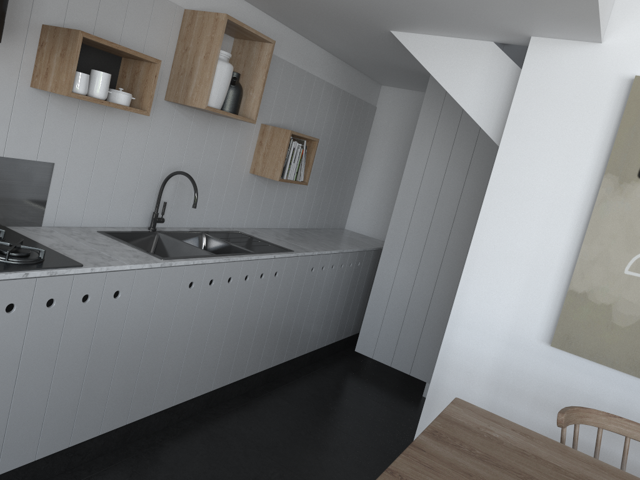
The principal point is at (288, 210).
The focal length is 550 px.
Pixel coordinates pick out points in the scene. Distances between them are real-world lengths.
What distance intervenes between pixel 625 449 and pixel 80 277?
75.1 inches

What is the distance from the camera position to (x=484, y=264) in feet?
8.78

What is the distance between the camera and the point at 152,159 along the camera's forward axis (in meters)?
2.99

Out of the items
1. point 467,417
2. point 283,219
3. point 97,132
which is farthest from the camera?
point 283,219

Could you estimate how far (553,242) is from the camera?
2525 millimetres

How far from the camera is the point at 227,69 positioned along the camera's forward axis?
2.90m

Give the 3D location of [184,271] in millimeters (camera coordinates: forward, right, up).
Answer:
(2565, -480, -284)

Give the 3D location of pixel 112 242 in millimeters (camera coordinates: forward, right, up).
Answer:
(2564, -817, -148)

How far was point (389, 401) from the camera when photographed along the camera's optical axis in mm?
3786

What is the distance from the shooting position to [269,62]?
315 centimetres

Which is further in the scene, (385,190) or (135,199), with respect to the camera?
(385,190)

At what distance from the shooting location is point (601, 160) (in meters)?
2.44

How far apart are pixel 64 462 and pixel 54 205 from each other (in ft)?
3.63

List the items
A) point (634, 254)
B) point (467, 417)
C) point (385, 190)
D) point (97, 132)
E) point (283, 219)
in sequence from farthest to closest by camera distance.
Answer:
point (385, 190) → point (283, 219) → point (97, 132) → point (634, 254) → point (467, 417)

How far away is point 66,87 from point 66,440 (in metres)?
1.41

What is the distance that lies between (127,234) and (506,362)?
1965 mm

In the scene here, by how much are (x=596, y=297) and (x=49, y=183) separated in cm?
246

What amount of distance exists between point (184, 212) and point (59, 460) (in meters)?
1.51

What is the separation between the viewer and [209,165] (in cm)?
340

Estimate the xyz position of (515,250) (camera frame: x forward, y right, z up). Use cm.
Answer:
(261, 107, -19)

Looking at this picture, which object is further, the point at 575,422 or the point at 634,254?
the point at 634,254

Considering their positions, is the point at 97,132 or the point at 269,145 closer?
the point at 97,132

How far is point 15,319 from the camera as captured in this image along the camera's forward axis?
188 cm
